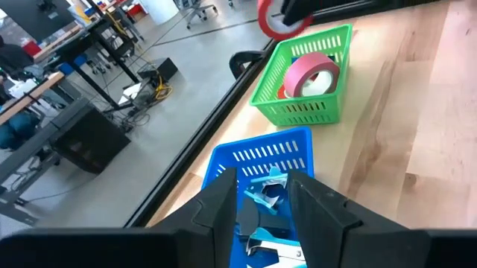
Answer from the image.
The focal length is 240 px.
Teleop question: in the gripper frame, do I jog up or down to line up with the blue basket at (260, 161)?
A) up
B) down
B
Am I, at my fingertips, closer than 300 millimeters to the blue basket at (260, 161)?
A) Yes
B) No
A
